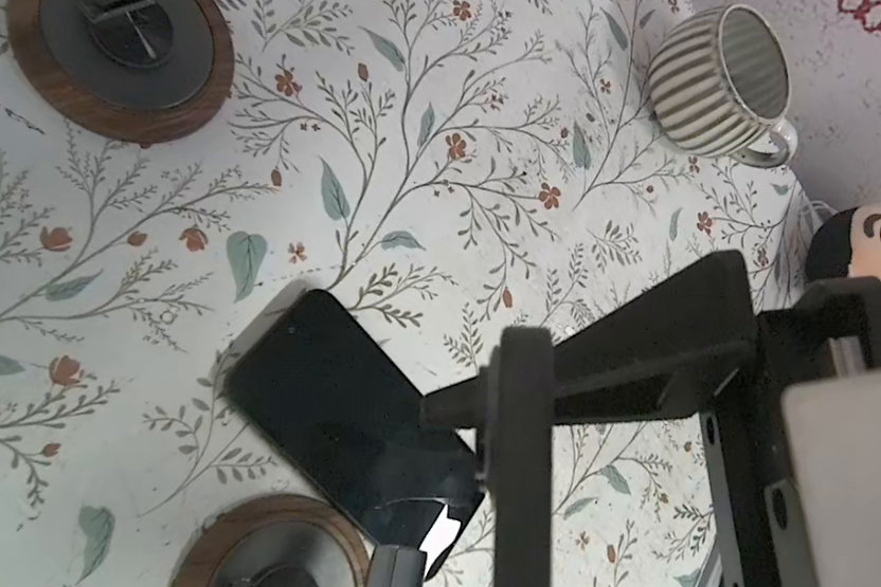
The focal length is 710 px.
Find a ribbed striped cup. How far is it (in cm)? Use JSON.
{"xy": [719, 79], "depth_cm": 50.2}
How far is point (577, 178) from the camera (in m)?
0.503
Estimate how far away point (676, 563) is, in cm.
49.8
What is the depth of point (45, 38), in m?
0.309
